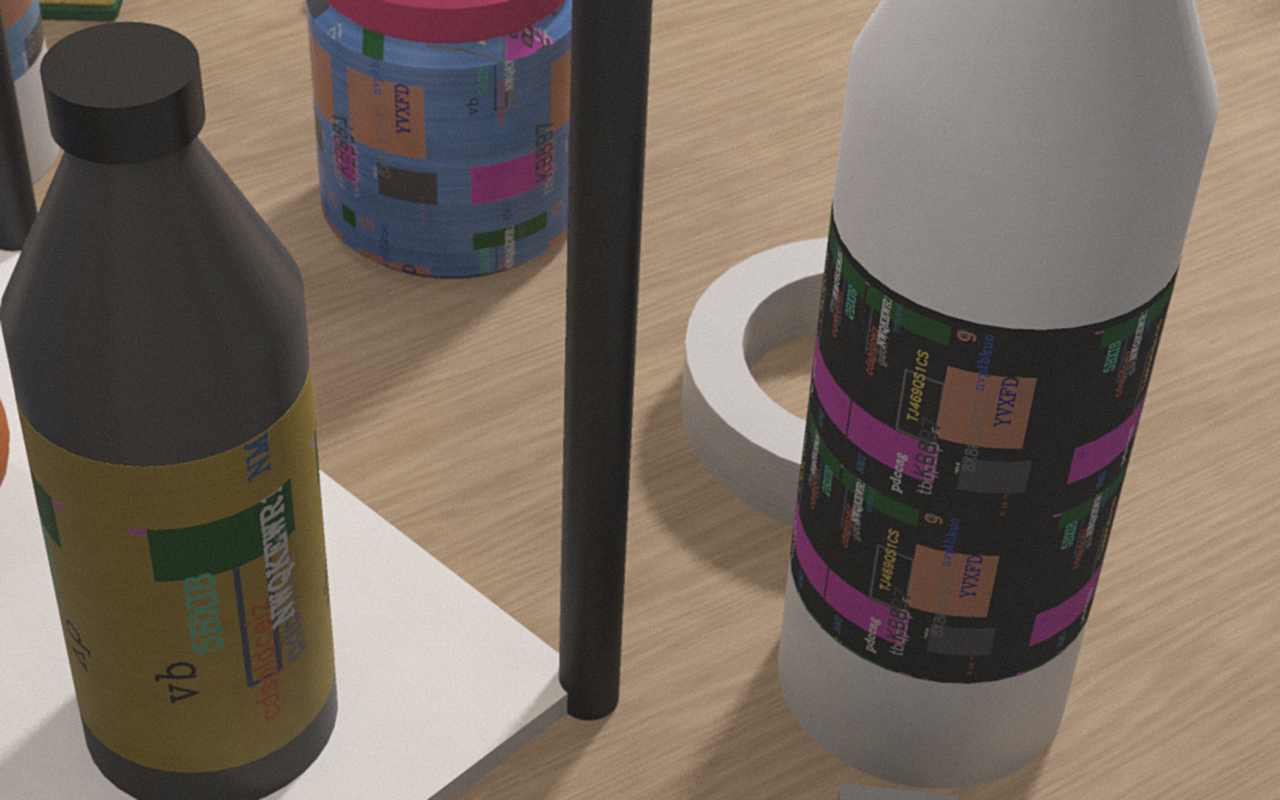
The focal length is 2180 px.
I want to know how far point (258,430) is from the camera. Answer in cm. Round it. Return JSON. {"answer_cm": 45}
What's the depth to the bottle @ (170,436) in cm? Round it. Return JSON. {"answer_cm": 44}
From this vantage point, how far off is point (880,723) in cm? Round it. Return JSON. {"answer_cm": 54}
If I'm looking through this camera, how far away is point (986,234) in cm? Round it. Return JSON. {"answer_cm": 43}
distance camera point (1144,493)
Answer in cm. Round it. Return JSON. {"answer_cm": 63}
